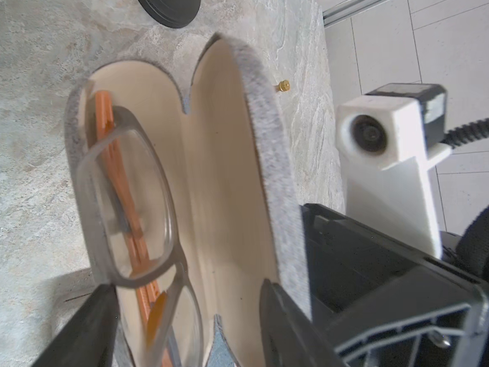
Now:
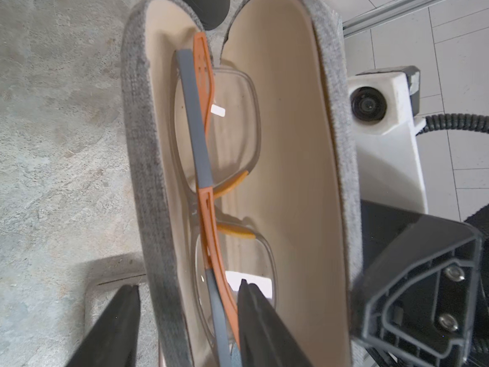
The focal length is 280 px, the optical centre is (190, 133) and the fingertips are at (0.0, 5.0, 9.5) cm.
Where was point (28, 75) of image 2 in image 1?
out of view
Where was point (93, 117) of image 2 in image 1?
[55, 127]
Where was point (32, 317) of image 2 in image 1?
out of view
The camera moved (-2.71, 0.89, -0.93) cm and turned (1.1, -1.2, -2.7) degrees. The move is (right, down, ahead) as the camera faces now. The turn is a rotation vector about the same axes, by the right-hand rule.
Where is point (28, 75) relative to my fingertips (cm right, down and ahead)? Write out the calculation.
Same point in image 1: out of view, so can't triangulate
Depth ≈ 25.1 cm
Right of the camera ≈ -14.5 cm
Down from the camera ≈ -4.9 cm
Offset = (right, down, depth) − fingertips = (-14.5, -4.9, 25.1) − (0.0, 5.0, 9.5) = (-14.5, -9.9, 15.6) cm
Between the fingers? no
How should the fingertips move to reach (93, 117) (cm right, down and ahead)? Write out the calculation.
Same point in image 1: (55, 127)
Lens distortion: small
With the camera's turn undone = (55, 127) rotated by (-1.1, 1.2, 2.7) degrees = (63, 126)
Disparity in x = 63 − 93 = -30 px
Pixels from centre = 63 − 190 = -127 px
Depth = (focal length × move right − pixels from centre × move ahead) ÷ disparity = (280 × (-2.71) − (-127) × (-0.93)) ÷ (-30) = (-758.8 − 118.11) ÷ (-30) = -876.91 ÷ (-30) = 29.2 cm
Right of the camera ≈ -10.1 cm
Down from the camera ≈ -1.5 cm
Offset = (right, down, depth) − fingertips = (-10.1, -1.5, 29.2) − (0.0, 5.0, 9.5) = (-10.1, -6.5, 19.7) cm
Between the fingers? no
